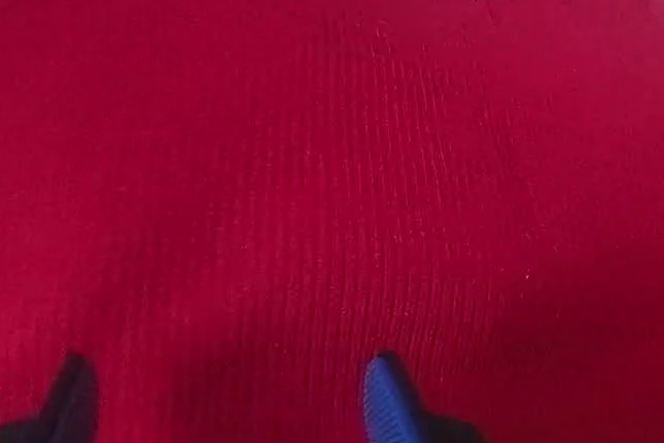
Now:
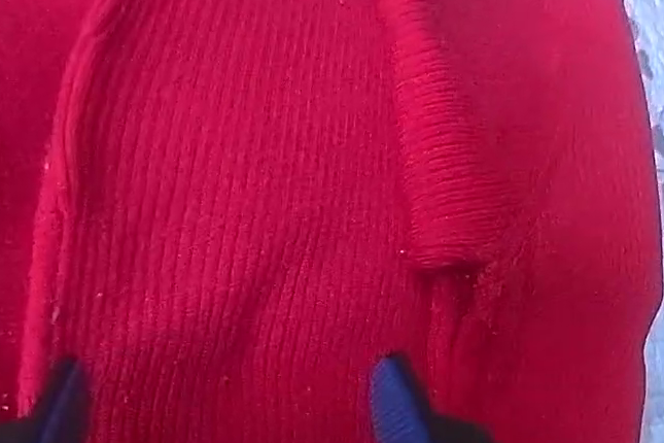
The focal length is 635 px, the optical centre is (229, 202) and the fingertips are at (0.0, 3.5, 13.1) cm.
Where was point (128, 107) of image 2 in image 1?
out of view
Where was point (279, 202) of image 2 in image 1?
[125, 225]
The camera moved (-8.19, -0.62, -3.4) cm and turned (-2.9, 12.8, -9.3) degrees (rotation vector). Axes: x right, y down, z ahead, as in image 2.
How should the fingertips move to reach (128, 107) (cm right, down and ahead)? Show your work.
Match in image 1: out of view, so can't triangulate
Depth ≈ 17.0 cm
Right of the camera = (x - centre x) × depth / focal length = (128 - 229) × 17.0 / 635 = -2.7 cm
Down from the camera = (y - centre y) × depth / focal length = (107 - 202) × 17.0 / 635 = -2.5 cm
From the fingertips = (right, down, depth) - fingertips = (-2.7, -2.5, 17.0) - (0.0, 3.5, 13.1) = (-2.7, -6.0, 3.9) cm
Would the fingertips close on that exact spot? no
